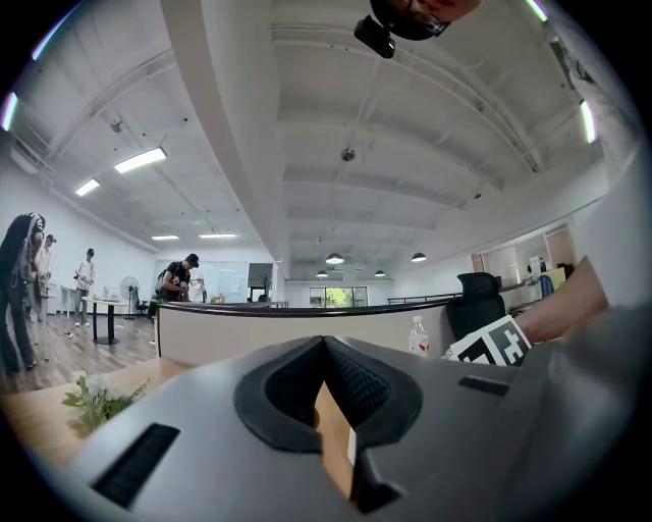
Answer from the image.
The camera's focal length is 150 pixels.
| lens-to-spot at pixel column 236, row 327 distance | 1.8 ft |
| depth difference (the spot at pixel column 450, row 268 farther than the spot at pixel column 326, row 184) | 3.0 ft |
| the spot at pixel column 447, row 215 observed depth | 13.2 ft |
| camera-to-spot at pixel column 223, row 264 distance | 14.5 ft |
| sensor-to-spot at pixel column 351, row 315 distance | 2.0 ft |
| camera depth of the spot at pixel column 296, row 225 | 14.2 ft |
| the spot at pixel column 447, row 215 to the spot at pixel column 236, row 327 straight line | 19.3 ft |
